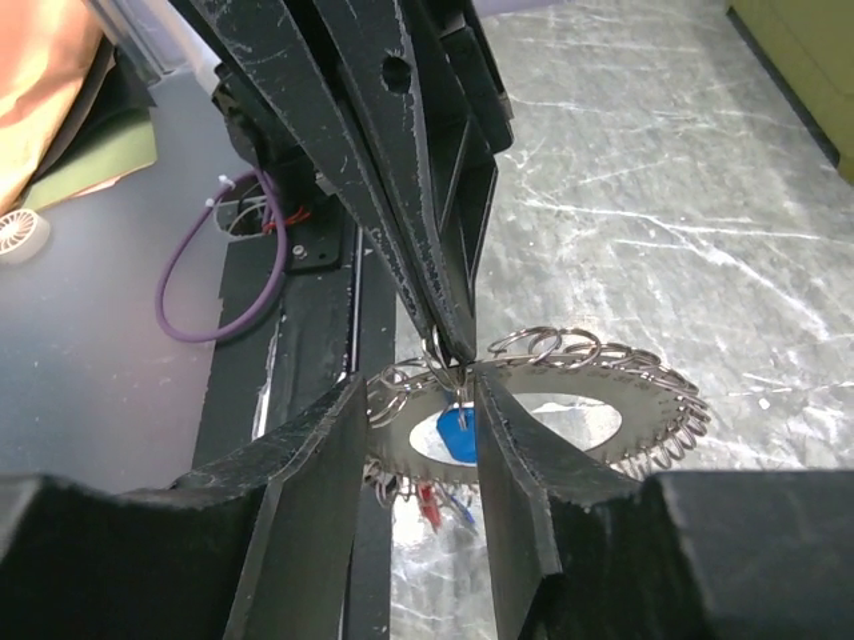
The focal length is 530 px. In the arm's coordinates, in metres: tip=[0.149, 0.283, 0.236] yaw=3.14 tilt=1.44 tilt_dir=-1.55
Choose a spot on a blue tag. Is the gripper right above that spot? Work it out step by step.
Blue tag: pixel (458, 439)
Going straight down, the gripper lands at: (436, 420)
Gap right in the image ~ 0.005 m
Gap up in the image ~ -0.003 m
Image right, in the arm's axes = (cos(yaw), sin(yaw)) = (cos(3.14), sin(3.14)) = (-1.000, 0.002)
Image up, in the arm's axes = (-sin(yaw), cos(yaw)) = (-0.002, -1.000)
Move = gap right * image right + gap up * image up = 0.005 * (-1.000, 0.002) + (-0.003) * (-0.002, -1.000) = (-0.005, 0.003) m
New position = tip + move = (0.149, 0.283) + (-0.005, 0.003) = (0.144, 0.286) m
Distance to move = sqrt((-0.005)**2 + 0.003**2) = 0.006 m
Lined up (within 0.02 m)? 0.006 < 0.02, so yes
